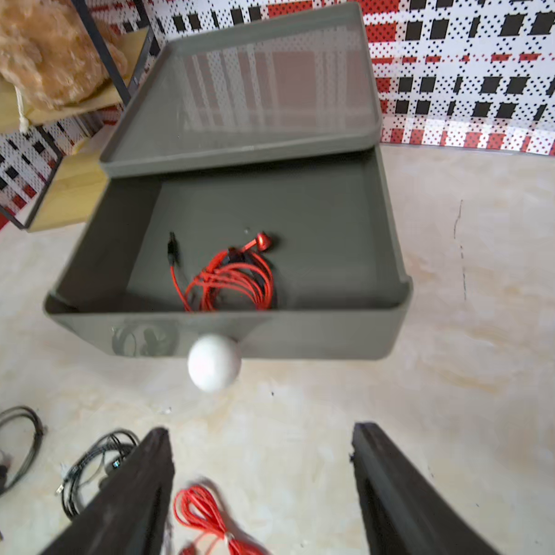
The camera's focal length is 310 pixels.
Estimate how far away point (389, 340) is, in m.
0.161
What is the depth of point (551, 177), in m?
0.406
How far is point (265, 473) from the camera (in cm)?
29.0
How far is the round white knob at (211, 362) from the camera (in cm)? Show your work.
Physical span: about 2.7 cm
Opposite edges: (188, 362), (240, 362)
Span in pixels = 240 - 188 = 52 px
Distance from the camera = focal length * physical span / span in pixels = 310 * 2.7 / 52 = 16.1 cm
